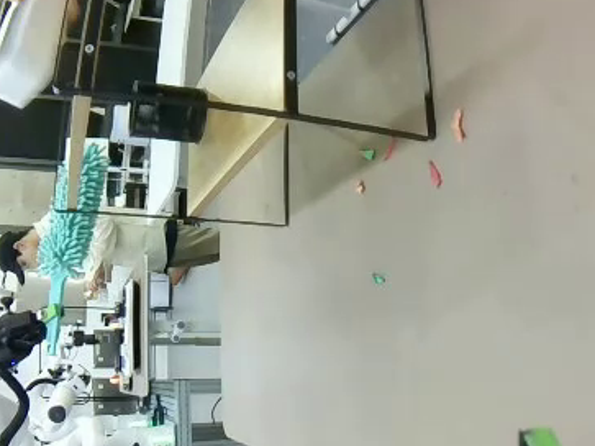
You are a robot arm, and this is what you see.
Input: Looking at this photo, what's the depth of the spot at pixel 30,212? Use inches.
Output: 225.5 in
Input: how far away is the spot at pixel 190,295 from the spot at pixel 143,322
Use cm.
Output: 95.0 cm
